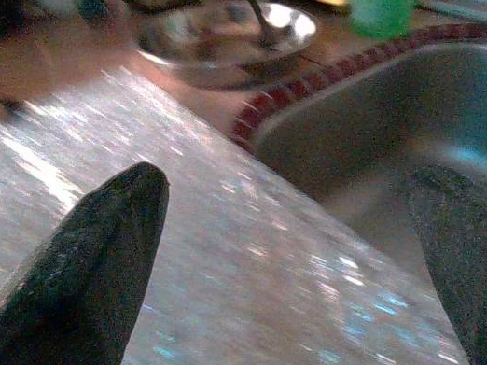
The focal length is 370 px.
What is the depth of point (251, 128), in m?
0.28
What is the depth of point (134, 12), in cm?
47.4
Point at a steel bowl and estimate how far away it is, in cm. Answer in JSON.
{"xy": [205, 45], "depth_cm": 36.9}
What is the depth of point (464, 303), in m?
0.07
